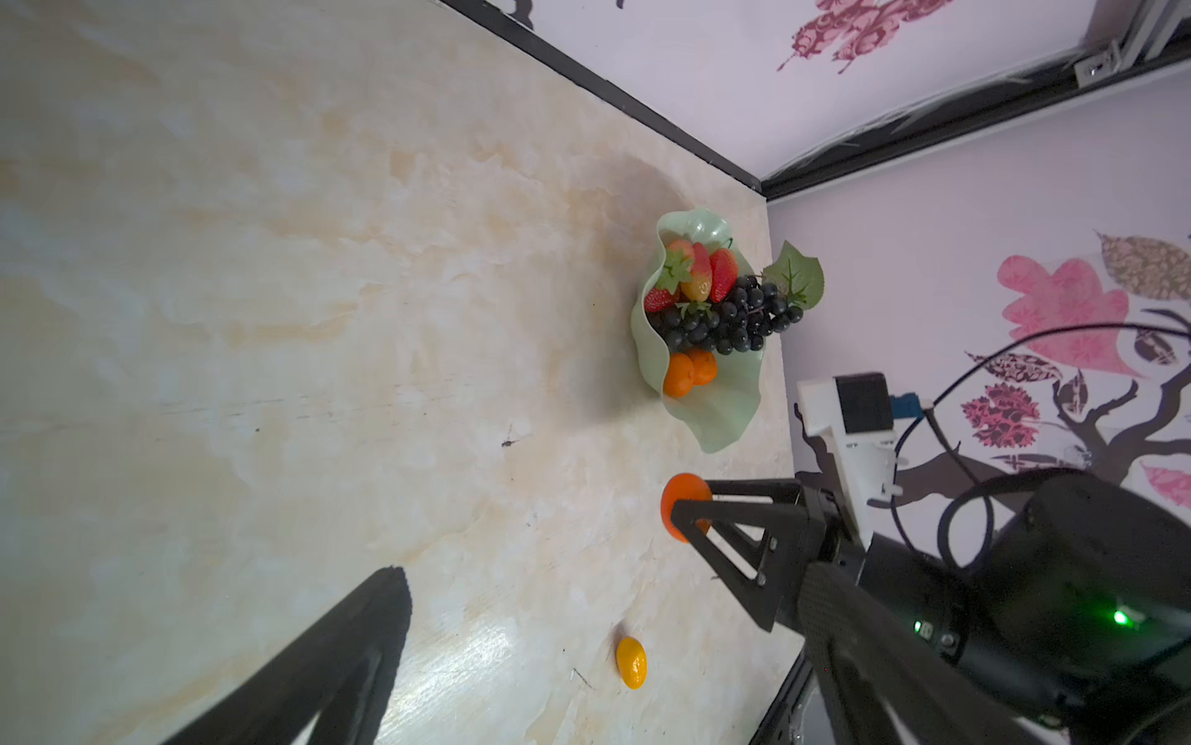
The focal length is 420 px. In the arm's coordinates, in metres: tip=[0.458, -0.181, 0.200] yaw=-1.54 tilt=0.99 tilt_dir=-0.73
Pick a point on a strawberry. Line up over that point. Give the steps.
Strawberry: pixel (726, 270)
Where the gripper would land: (341, 507)
Gap right in the picture ≈ 0.313 m
Gap up in the picture ≈ 0.191 m
Picture right, in the arm's axes = (cos(yaw), sin(yaw)) = (cos(-1.54), sin(-1.54)) = (0.031, -1.000)
Picture up, in the arm's axes = (-sin(yaw), cos(yaw)) = (1.000, 0.031)
Move = gap right × picture right + gap up × picture up = 0.313 × (0.031, -1.000) + 0.191 × (1.000, 0.031) = (0.201, -0.307) m
Goal = tip + move = (0.458, -0.181) + (0.201, -0.307) = (0.659, -0.488) m
Length of the move = √(0.201² + (-0.307)²) = 0.367 m
Lined up to begin with (within 0.02 m)? 0.367 ≥ 0.02, so no
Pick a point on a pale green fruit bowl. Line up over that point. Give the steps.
Pale green fruit bowl: pixel (717, 410)
Where the gripper would land: (341, 507)
Gap right in the picture ≈ 0.344 m
Gap up in the picture ≈ 0.060 m
Picture right, in the arm's axes = (cos(yaw), sin(yaw)) = (cos(-1.54), sin(-1.54)) = (0.031, -1.000)
Picture up, in the arm's axes = (-sin(yaw), cos(yaw)) = (1.000, 0.031)
Move = gap right × picture right + gap up × picture up = 0.344 × (0.031, -1.000) + 0.060 × (1.000, 0.031) = (0.071, -0.342) m
Goal = tip + move = (0.458, -0.181) + (0.071, -0.342) = (0.529, -0.523) m
Length of the move = √(0.071² + (-0.342)²) = 0.349 m
Lined up to begin with (within 0.02 m)? 0.349 ≥ 0.02, so no
